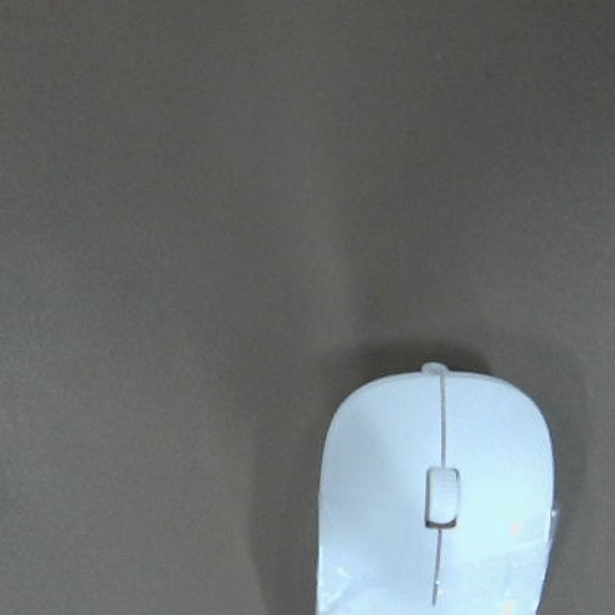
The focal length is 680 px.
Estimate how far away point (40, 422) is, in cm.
17.0
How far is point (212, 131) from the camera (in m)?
0.14
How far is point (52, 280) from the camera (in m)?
0.15
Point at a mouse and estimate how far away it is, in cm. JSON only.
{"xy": [436, 514], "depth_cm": 16.3}
